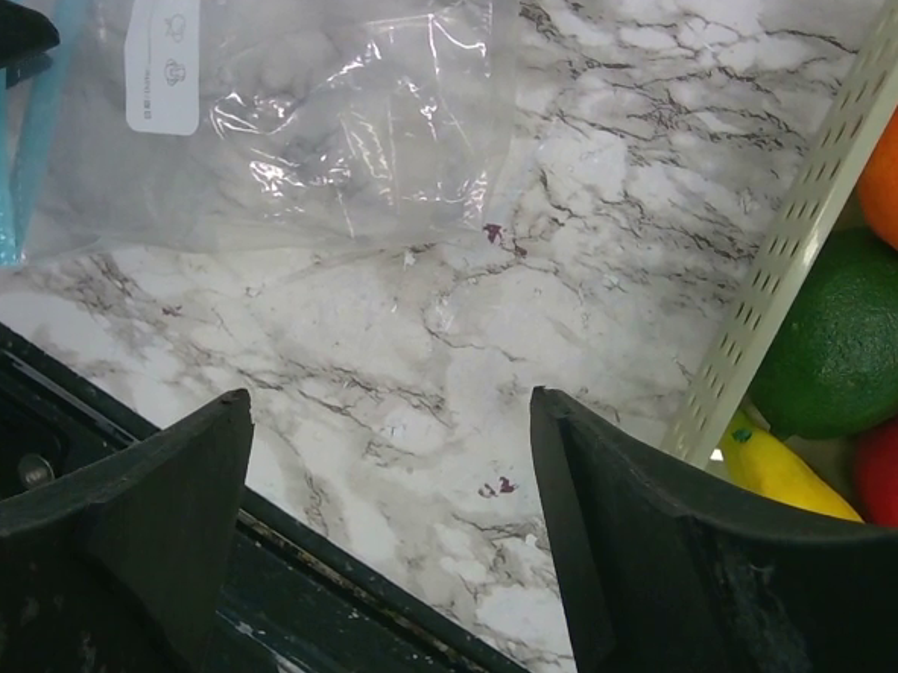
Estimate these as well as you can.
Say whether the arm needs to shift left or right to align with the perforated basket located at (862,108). right
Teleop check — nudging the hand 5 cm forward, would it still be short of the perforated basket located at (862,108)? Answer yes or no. Yes.
